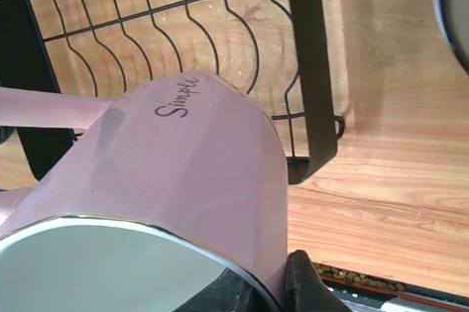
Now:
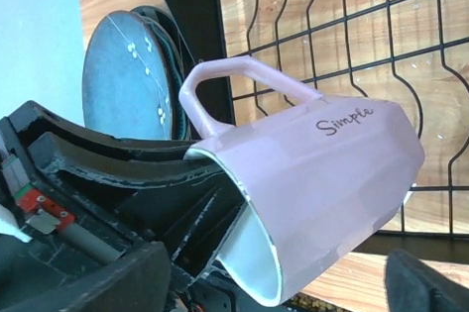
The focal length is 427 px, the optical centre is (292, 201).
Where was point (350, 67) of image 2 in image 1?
[150, 9]
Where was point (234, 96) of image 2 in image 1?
[45, 37]
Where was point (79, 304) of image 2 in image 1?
on the gripper
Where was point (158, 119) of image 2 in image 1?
out of view
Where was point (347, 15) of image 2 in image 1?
out of view
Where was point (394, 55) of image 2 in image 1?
out of view
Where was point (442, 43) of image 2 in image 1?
out of view
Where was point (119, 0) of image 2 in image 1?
out of view
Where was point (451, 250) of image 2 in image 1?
hidden
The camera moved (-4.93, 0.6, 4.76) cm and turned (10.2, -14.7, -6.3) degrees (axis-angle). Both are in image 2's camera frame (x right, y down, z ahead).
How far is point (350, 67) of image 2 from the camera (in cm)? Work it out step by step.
Same point in image 1: (150, 9)
Lens distortion: small
Corrected for the turn = (150, 9) rotated by (-10.2, 14.7, 6.3) degrees = (285, 94)
Shift in x = 285 - 350 = -65 px
Pixels from centre = 285 - 292 = -7 px
Depth = (focal length * move right - pixels from centre * move ahead) / shift = (427 * (-4.93) - (-7) * 4.76) / (-65) = (-2105.11 - (-33.32)) / (-65) = -2071.79 / (-65) = 31.9 cm
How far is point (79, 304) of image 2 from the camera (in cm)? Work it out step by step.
Same point in image 1: it moves with the camera, so can't triangulate
Depth by eye: about 9.0 cm
